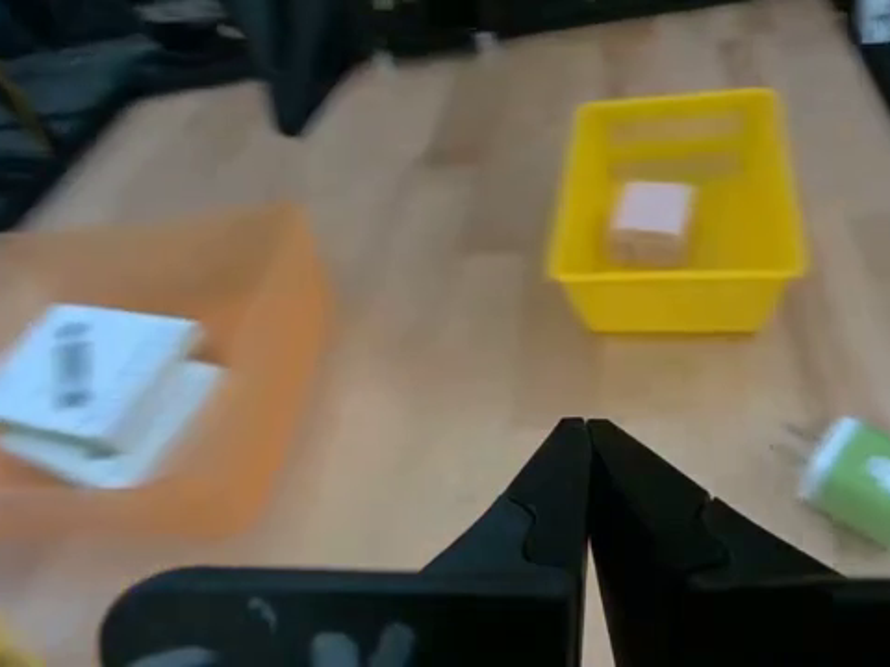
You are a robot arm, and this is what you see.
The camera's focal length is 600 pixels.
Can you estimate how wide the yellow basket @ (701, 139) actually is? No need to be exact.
0.11 m
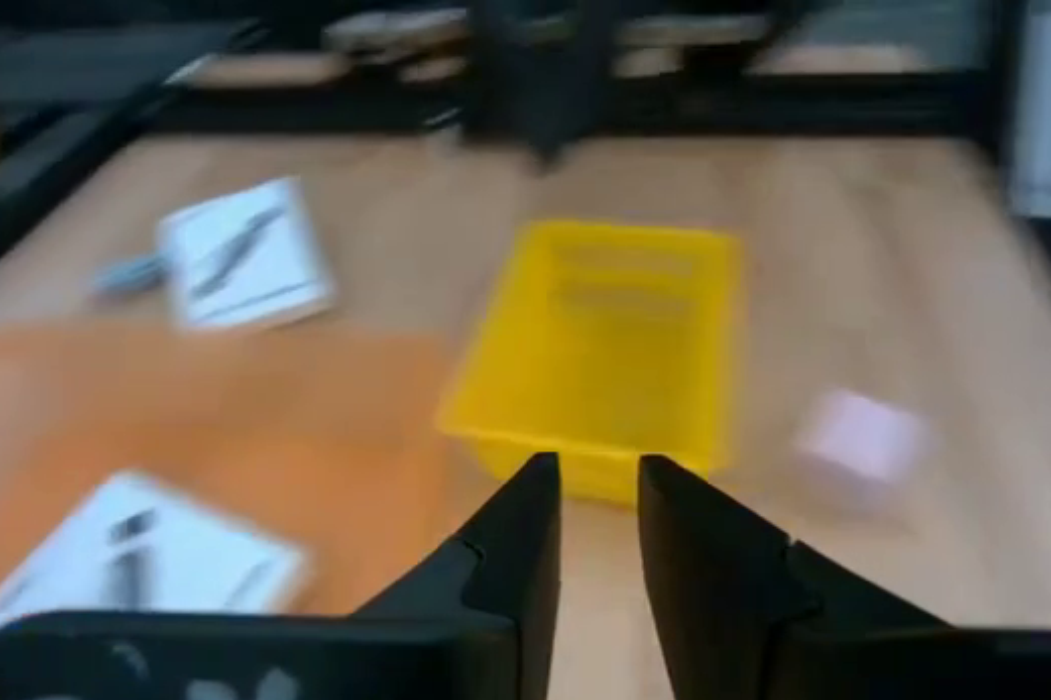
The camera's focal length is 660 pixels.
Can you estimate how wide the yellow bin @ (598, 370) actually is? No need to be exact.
0.12 m
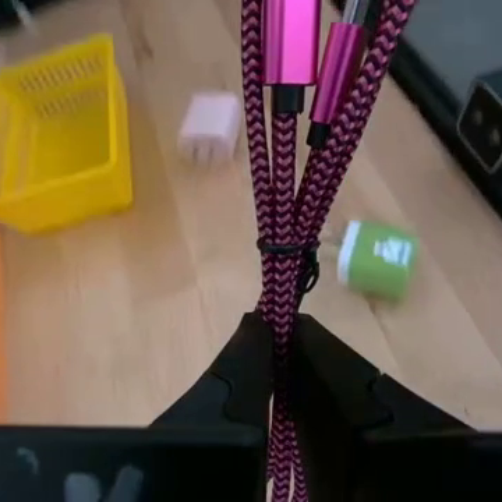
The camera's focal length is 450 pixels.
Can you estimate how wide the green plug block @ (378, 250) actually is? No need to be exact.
0.04 m
